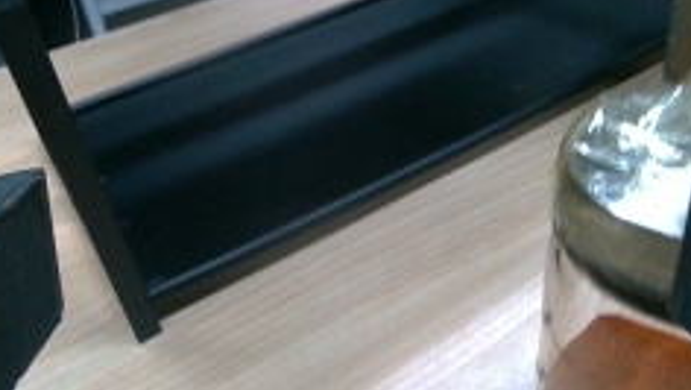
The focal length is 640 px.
Question: Which one's further back, the surface at <174, 324> or the surface at <516, 145>?
Answer: Comparing the surface at <516, 145> and the surface at <174, 324>, the more distant object is the surface at <516, 145>.

Question: what's the real distance the surface at <426, 338> to the surface at <361, 156>
Answer: The distance of the surface at <426, 338> from the surface at <361, 156> is about 9.1 centimetres.

Question: ok so the surface at <226, 282> and the surface at <361, 156>, which one is further away from the camera in this shot
Answer: In this photo, of the surface at <226, 282> and the surface at <361, 156>, the more distant one is the surface at <361, 156>.

